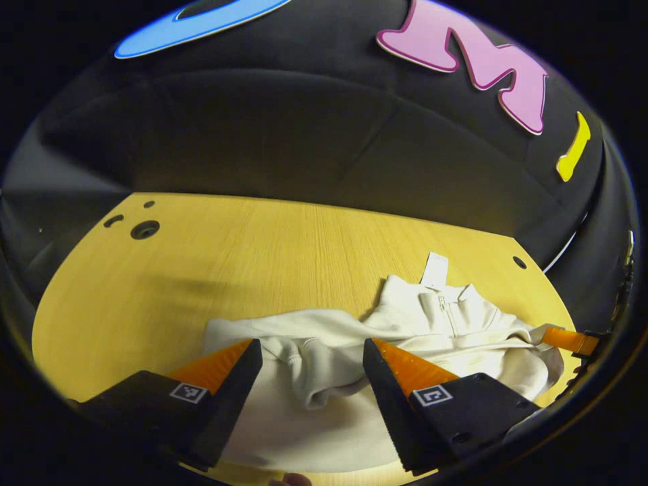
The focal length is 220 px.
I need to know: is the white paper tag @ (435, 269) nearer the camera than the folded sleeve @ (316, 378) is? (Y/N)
N

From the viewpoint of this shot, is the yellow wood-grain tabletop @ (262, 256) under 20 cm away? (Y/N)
N

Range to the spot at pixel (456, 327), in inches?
approx. 8.7 in

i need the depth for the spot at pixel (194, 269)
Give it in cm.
approx. 23.4 cm

